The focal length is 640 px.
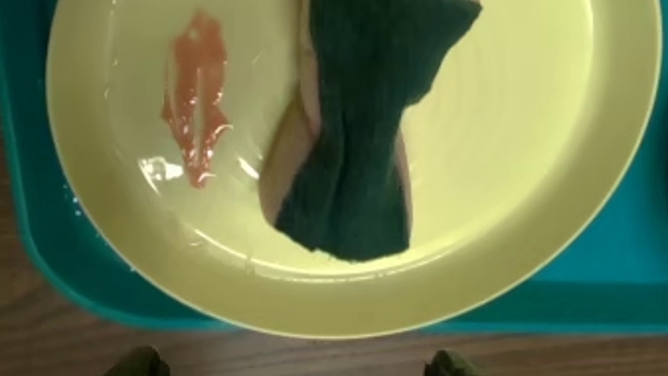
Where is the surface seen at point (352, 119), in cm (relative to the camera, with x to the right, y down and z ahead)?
(0.5, -2.0, 18.6)

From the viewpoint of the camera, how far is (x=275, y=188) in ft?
0.710

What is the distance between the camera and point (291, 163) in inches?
8.15

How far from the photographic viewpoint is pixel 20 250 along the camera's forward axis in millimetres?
240

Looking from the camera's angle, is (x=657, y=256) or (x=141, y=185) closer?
(x=141, y=185)

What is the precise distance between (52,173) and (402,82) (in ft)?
0.403

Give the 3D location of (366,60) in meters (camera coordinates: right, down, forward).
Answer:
(0.009, -0.035, 0.176)

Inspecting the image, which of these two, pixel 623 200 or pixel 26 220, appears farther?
pixel 623 200

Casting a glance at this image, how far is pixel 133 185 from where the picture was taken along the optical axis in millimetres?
219

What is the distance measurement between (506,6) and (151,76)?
0.377ft

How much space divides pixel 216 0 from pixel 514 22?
0.310 feet

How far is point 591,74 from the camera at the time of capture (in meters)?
0.216

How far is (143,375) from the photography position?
0.269 ft

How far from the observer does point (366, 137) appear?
19.0 cm

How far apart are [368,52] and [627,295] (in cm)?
17.4

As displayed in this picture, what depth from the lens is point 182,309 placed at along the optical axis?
249mm

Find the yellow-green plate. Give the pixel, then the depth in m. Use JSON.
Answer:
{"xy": [530, 52], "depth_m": 0.212}

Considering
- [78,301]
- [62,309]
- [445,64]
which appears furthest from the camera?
[62,309]
